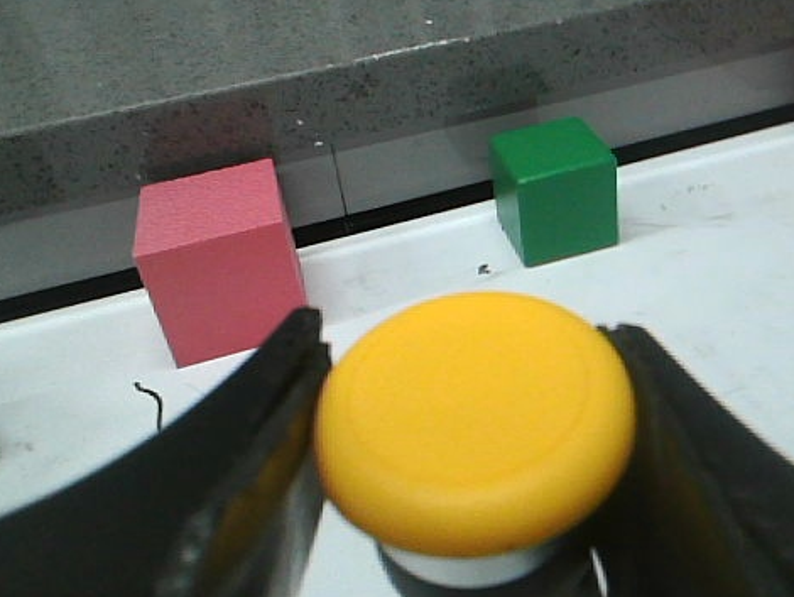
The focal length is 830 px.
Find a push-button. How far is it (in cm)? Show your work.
Location: (475, 420)
Edges: (318, 461), (627, 461)
Apparent size = 627 − 318 = 309 px
Real size ≈ 3.4 cm
Distance from the camera = focal length × real size ÷ apparent size = 830 × 3.4 ÷ 309 = 9.1 cm
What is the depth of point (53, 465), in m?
0.319
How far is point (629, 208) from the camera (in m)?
0.428
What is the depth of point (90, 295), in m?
0.423
